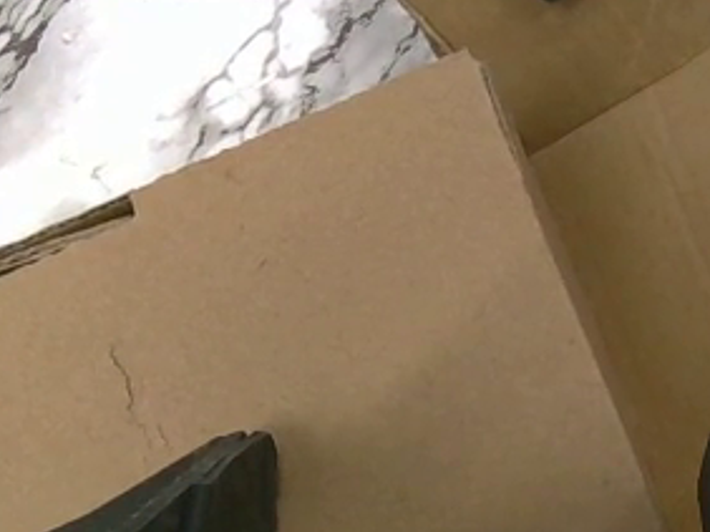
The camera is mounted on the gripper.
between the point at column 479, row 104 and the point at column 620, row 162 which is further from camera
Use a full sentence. Of the point at column 479, row 104 and the point at column 620, row 162, the more distant from the viewpoint is the point at column 620, row 162.
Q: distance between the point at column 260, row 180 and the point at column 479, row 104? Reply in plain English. Straight-line distance, the point at column 260, row 180 to the point at column 479, row 104: 3.7 cm.
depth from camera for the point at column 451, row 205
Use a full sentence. Measured from the camera, the point at column 451, row 205 is 15.4 cm away.
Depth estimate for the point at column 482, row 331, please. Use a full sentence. Relative to the camera, the point at column 482, row 331 sits at a depth of 14.9 cm.
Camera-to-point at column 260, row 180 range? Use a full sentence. The distance between the lens and the point at column 260, row 180 is 16.3 cm.
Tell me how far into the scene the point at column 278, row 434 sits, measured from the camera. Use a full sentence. The point at column 278, row 434 appears at a camera distance of 15.6 cm.
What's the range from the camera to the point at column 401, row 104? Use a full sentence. The point at column 401, row 104 appears at a camera distance of 15.9 cm.
